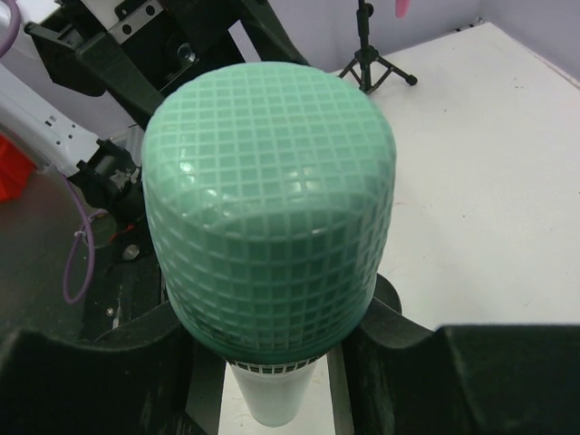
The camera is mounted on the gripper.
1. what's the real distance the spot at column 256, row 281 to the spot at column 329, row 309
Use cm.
1.8 cm.
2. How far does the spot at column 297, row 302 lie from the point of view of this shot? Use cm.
6.3 cm.
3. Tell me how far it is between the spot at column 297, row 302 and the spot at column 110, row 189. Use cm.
54.8 cm.
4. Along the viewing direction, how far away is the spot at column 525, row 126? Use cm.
55.5 cm.
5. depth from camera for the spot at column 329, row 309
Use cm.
6.8 cm.
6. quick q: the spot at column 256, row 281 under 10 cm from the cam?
Yes.
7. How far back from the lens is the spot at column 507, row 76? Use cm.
63.1 cm.
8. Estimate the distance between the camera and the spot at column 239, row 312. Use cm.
6.4 cm.
